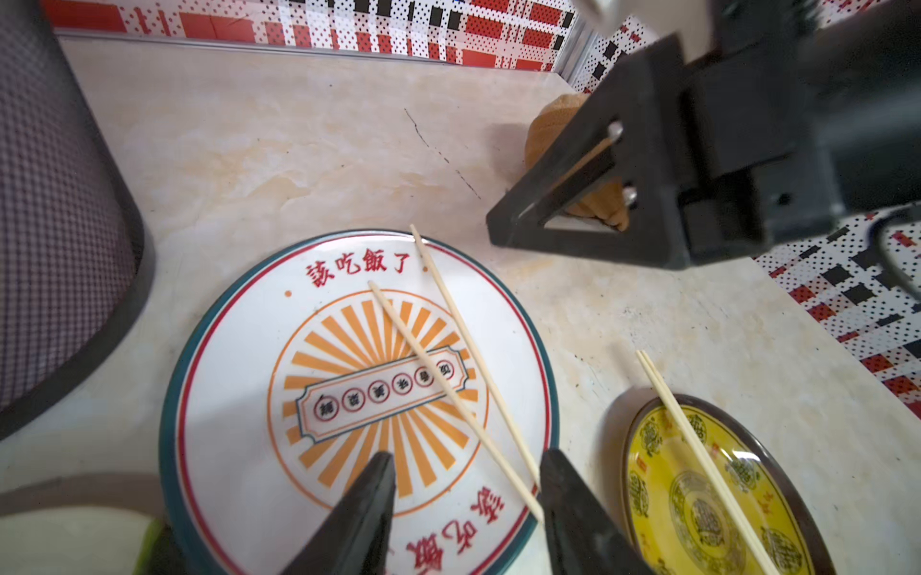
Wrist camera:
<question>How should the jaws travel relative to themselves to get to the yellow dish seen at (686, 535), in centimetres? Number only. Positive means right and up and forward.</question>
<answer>(13.7, -13.4, 5.1)</answer>
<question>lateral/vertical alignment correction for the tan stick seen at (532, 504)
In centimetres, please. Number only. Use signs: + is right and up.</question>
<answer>(3.4, -8.1)</answer>
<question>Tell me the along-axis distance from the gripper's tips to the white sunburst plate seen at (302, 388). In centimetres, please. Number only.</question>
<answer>7.2</answer>
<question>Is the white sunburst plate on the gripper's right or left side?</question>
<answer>left</answer>
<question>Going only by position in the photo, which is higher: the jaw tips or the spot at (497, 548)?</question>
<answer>the jaw tips</answer>
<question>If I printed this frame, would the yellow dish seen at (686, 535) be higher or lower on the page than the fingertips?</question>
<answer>lower</answer>
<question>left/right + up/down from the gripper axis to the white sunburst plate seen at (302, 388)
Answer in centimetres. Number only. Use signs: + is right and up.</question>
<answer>(-9.0, -4.0)</answer>
